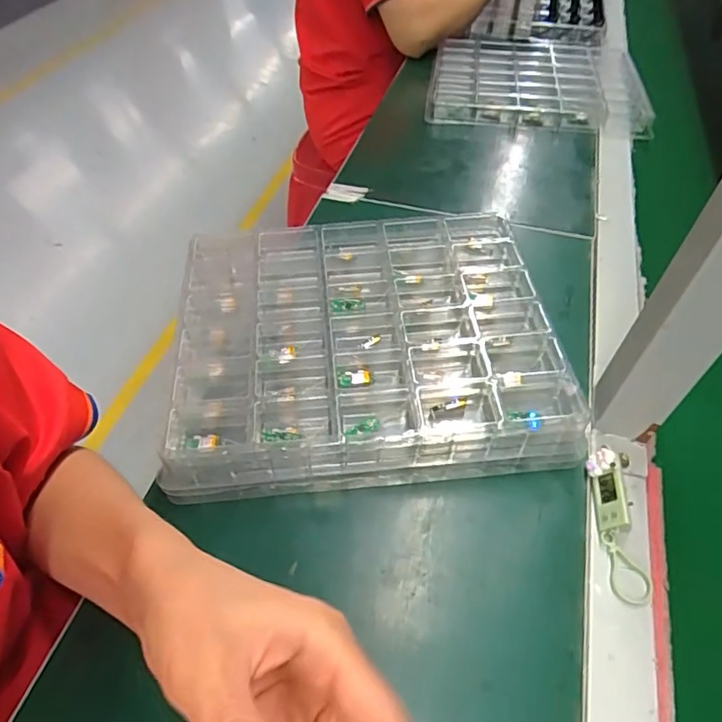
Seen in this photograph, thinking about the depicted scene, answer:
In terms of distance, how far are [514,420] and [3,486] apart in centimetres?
30.7

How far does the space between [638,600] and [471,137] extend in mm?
600

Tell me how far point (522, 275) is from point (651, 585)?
251mm

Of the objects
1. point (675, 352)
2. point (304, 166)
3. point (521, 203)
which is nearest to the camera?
point (675, 352)

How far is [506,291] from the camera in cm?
46.9

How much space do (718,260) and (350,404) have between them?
0.241 metres

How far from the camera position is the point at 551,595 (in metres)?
0.335

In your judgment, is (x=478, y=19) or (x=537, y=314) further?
(x=478, y=19)

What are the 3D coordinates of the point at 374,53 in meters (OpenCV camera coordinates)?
(0.024, -0.533, 0.927)

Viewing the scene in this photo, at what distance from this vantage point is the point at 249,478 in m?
0.364

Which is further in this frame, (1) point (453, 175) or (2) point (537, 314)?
(1) point (453, 175)

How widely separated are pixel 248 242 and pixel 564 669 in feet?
1.326

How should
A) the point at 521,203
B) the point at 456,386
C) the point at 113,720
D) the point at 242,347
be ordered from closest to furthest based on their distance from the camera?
the point at 113,720
the point at 456,386
the point at 242,347
the point at 521,203

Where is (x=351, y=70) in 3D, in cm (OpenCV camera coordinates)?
(-1.8, -52.6, 96.7)

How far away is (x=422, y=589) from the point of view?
34.0cm

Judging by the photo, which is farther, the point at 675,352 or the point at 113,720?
the point at 675,352

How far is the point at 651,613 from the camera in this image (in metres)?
0.331

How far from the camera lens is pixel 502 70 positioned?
0.786 meters

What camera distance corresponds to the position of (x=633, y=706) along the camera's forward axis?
11.80 inches

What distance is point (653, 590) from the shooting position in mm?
341

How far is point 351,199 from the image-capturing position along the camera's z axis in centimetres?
60.5

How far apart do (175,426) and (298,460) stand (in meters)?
0.093

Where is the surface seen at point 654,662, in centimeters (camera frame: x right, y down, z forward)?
(17.3, 17.8, 31.5)
